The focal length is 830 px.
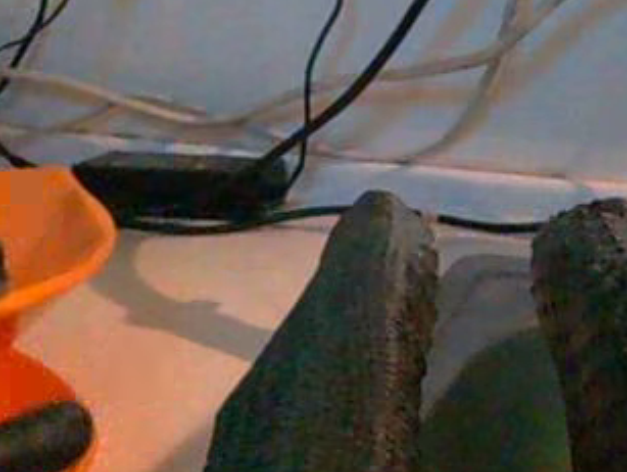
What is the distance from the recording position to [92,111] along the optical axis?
621 mm

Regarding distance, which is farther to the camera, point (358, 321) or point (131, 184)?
point (131, 184)

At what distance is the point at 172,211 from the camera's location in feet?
1.77

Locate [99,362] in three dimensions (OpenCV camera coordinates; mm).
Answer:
(-83, 50, 346)

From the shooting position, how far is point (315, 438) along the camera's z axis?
64 millimetres

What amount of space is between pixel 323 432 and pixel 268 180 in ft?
1.54

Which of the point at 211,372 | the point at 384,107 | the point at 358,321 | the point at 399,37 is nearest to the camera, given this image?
the point at 358,321

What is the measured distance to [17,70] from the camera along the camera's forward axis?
624 mm

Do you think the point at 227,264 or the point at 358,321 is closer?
the point at 358,321

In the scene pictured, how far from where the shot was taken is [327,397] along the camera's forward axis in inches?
2.62

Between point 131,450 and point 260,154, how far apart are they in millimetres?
308

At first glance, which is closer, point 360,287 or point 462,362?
point 360,287

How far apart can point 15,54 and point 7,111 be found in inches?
1.71

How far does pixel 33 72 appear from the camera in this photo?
0.62 metres

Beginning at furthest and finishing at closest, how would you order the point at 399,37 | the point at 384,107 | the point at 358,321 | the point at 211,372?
the point at 384,107, the point at 399,37, the point at 211,372, the point at 358,321

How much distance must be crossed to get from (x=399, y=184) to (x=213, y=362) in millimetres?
223

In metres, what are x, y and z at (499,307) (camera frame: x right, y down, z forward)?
(0.092, 0.036, 0.400)

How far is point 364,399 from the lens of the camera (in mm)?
66

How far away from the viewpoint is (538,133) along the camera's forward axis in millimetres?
493

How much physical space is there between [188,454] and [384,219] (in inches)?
7.95

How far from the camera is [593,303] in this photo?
8.0cm

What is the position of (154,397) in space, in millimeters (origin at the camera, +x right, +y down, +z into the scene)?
(-56, 58, 314)

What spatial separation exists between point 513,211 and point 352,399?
0.45 meters
